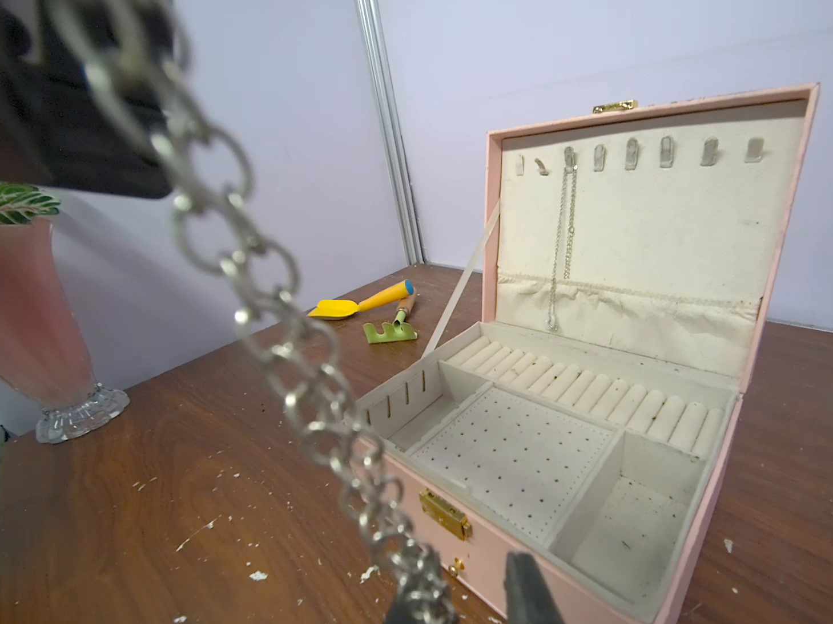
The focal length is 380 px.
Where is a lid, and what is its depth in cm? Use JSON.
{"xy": [631, 255], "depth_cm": 31.1}
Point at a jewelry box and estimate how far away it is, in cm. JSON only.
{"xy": [555, 429], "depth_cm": 27.2}
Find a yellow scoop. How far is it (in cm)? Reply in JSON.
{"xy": [330, 307], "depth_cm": 71.5}
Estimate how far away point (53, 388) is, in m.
0.470
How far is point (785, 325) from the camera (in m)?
0.479
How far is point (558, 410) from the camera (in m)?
0.287
